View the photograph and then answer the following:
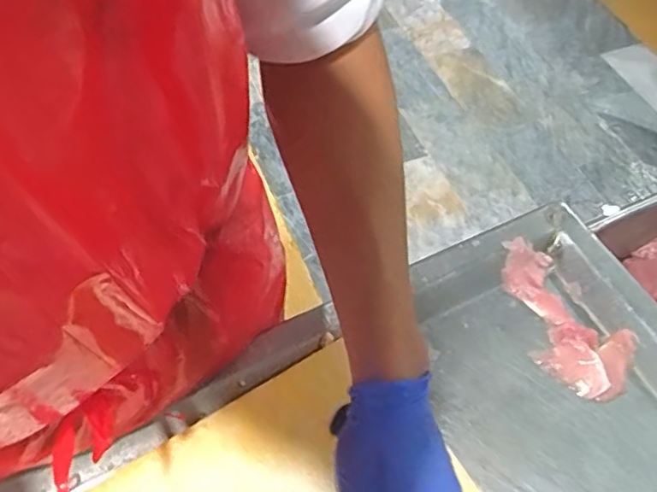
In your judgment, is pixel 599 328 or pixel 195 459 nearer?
pixel 195 459

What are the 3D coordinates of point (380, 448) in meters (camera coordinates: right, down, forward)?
(0.030, 0.116, 0.339)

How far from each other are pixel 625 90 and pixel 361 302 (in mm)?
2210

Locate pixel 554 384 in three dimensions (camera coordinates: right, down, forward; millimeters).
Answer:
(203, 125, 530)

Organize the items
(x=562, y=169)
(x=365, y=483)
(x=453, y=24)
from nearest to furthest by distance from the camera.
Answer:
(x=365, y=483), (x=562, y=169), (x=453, y=24)

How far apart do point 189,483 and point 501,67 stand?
2.023m

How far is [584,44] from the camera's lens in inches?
89.71

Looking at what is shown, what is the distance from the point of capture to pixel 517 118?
200.0 centimetres

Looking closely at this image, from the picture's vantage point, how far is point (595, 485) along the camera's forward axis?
1.603 feet

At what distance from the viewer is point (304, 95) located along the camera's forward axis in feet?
1.107

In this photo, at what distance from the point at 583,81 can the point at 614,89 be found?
0.115 m

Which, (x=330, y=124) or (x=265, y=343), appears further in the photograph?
(x=265, y=343)

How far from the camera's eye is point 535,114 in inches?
79.16

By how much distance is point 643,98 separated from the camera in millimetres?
2205

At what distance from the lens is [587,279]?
576 mm

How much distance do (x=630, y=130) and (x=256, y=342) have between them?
1.976 metres

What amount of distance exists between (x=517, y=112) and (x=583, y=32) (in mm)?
595

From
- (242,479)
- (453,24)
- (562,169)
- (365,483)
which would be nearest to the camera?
(365,483)

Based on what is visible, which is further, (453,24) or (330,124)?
(453,24)

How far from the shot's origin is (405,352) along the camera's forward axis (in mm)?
357

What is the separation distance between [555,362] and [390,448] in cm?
26.5

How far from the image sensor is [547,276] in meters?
0.589

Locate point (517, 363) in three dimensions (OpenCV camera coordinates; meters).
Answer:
(0.173, 0.108, 0.542)
